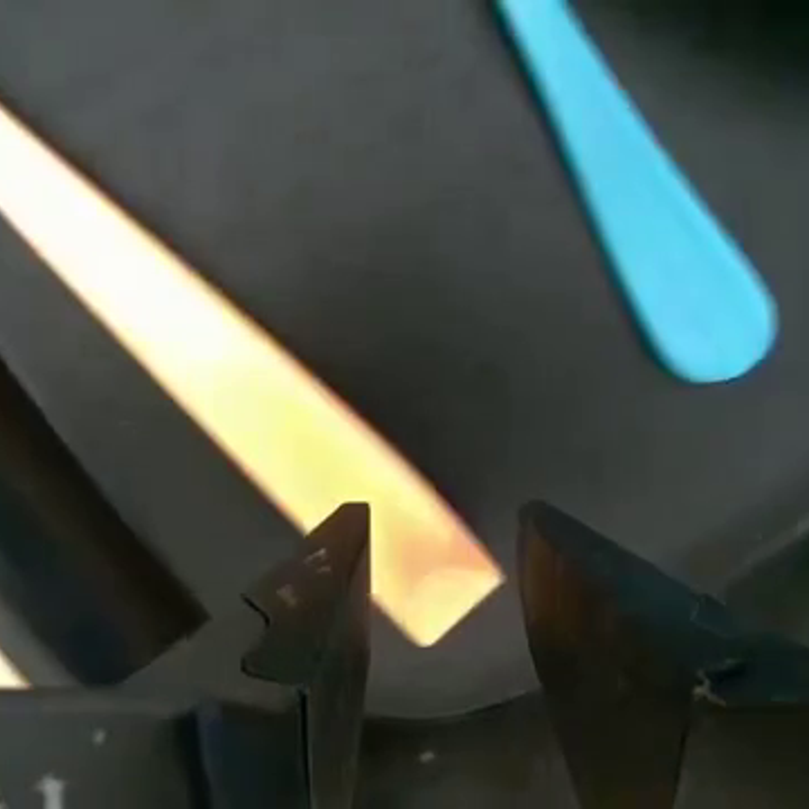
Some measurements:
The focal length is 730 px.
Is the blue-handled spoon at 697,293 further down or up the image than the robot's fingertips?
up

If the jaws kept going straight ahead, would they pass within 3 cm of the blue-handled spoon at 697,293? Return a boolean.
false

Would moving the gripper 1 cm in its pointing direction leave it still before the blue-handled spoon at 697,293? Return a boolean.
true

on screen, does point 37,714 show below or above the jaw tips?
below

